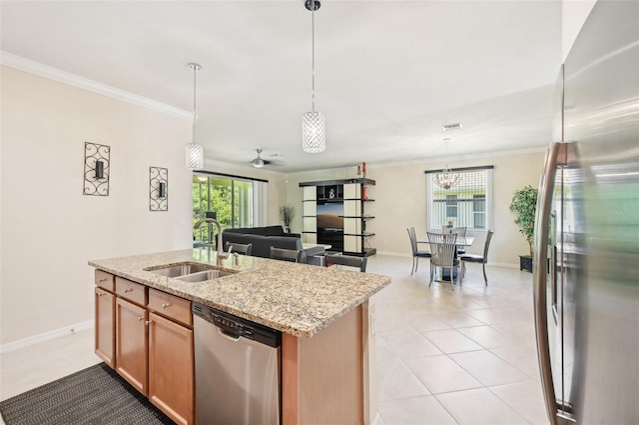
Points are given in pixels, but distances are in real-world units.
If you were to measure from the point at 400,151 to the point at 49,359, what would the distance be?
6.41 m

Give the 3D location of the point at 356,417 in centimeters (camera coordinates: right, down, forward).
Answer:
(20, 111, 153)

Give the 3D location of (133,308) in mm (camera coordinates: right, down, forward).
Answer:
(-1233, 635, 1861)

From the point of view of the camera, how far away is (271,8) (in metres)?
1.94

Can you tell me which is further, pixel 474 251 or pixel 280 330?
pixel 474 251

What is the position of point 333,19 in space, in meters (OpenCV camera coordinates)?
(0.11, -1.41, 2.06)

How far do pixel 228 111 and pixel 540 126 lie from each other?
4.86 m

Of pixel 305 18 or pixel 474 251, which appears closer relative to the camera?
pixel 305 18

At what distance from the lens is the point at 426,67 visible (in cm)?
273

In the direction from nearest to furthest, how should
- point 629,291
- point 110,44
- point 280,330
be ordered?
point 629,291
point 280,330
point 110,44

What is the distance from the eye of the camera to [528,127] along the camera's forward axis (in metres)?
4.59

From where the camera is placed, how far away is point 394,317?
3410mm

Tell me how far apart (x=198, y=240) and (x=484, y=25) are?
672cm

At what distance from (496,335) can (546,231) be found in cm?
282

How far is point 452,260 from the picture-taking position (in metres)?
4.48

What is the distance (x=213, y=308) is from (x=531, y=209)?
20.9ft

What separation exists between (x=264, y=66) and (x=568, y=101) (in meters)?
2.54

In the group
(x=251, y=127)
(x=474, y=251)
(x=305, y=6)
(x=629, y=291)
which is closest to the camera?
(x=629, y=291)

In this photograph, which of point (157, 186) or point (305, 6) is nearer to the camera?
point (305, 6)

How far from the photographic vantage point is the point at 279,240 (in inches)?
185

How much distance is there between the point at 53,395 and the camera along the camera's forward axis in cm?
201

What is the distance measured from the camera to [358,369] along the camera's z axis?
154 cm

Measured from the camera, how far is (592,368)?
58 centimetres
